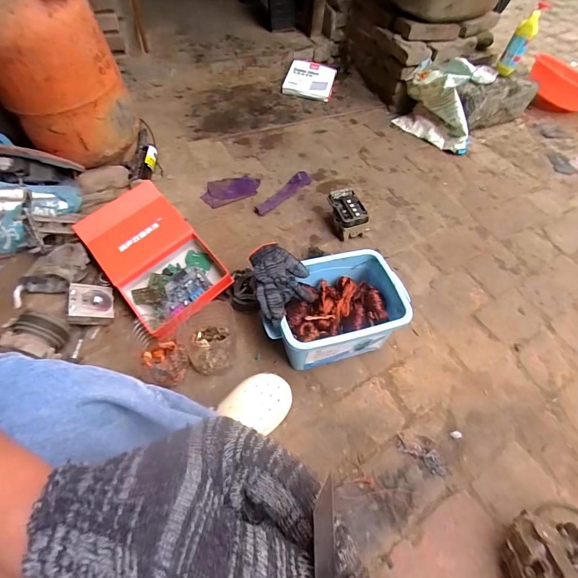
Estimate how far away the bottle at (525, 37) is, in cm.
126.6
